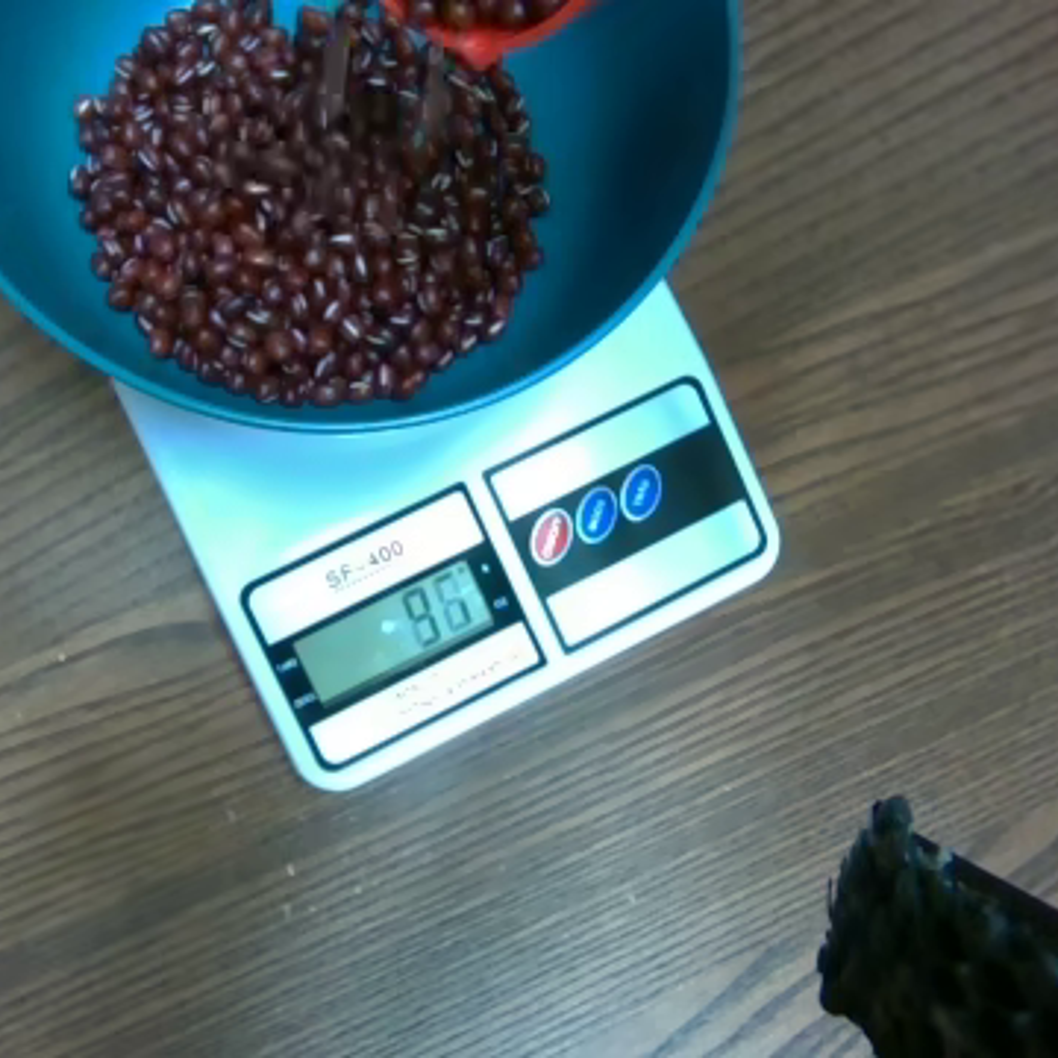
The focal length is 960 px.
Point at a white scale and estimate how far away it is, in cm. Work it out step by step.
Location: (439, 559)
Endpoints: (216, 597), (707, 370)
Apparent size = sqrt((707 - 216)**2 + (597 - 370)**2) = 541 px
True size ~ 15.1 cm
Distance from the camera = focal length * true size / apparent size = 960 * 15.1 / 541 = 26.8 cm
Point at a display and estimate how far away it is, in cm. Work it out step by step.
Location: (412, 621)
Endpoints: (309, 676), (480, 590)
Apparent size = sqrt((480 - 309)**2 + (676 - 590)**2) = 191 px
True size ~ 5.2 cm
Distance from the camera = focal length * true size / apparent size = 960 * 5.2 / 191 = 26.1 cm
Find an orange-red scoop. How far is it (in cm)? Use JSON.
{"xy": [486, 42], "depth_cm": 16.2}
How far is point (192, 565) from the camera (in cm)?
27.4
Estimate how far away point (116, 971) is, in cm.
26.1
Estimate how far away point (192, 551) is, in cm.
25.3
